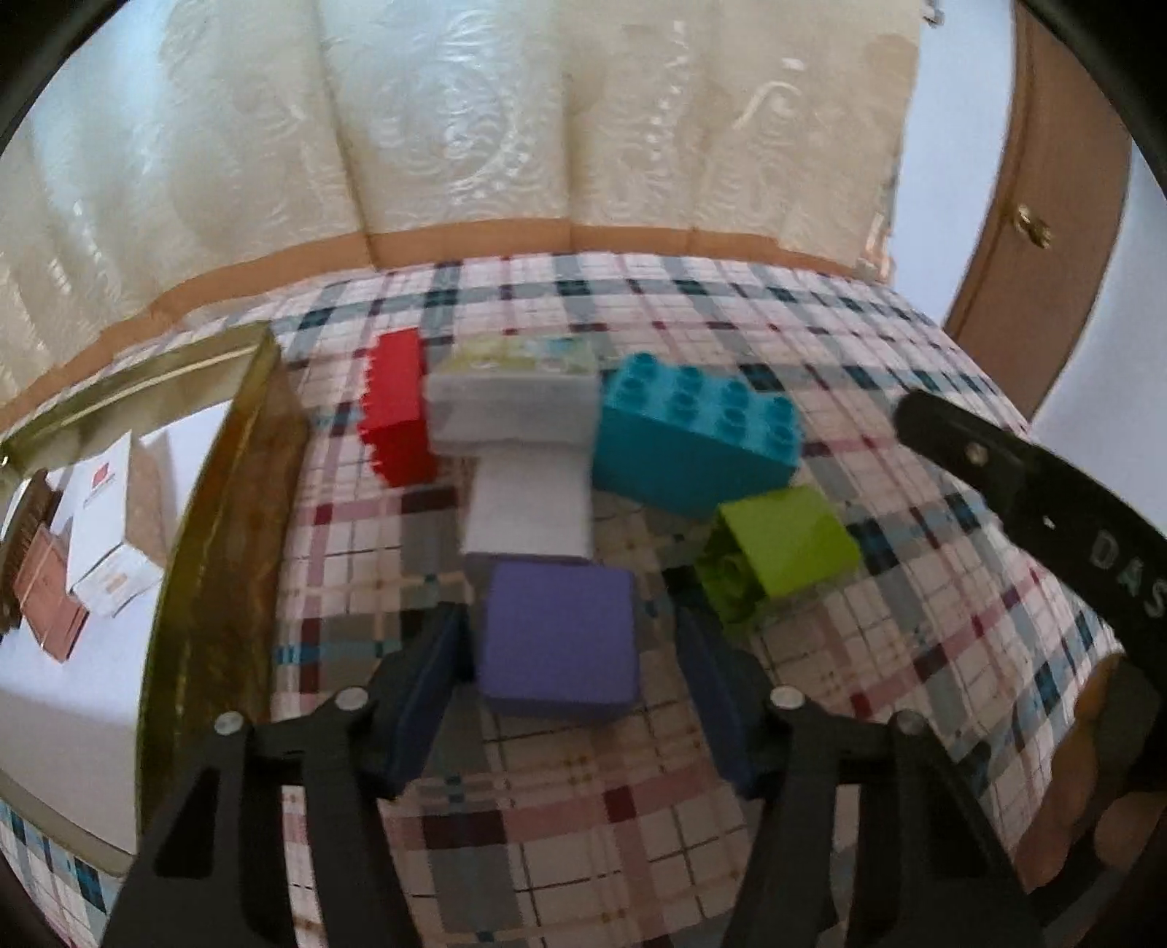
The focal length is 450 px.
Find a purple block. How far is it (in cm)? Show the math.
Position in the image: (561, 626)
Opposite edges: (484, 638), (635, 644)
Size in pixels = √((635 - 484)² + (644 - 638)²) = 151 px
Real size ≈ 3.7 cm
Depth = focal length × real size / size in pixels = 450 × 3.7 / 151 = 11.0 cm
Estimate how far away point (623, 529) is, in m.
0.150
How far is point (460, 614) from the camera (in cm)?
11.1
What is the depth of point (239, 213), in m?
0.205
